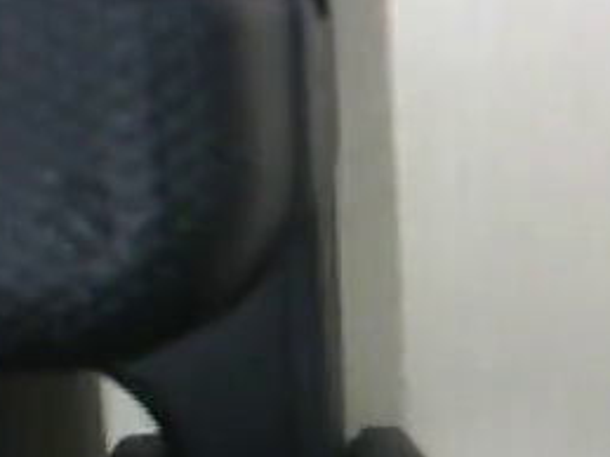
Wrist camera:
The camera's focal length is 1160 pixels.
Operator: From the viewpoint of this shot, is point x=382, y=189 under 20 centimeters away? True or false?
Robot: True.
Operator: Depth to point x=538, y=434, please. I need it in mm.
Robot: That's 143 millimeters.
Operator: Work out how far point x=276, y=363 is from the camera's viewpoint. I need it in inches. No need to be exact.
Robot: It's roughly 4 inches from the lens.
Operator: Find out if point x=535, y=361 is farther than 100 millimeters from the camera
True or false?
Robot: True.
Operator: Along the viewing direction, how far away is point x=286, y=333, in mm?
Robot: Somewhere near 100 millimeters.
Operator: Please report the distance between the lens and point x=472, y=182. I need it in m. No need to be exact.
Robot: Close to 0.14 meters.
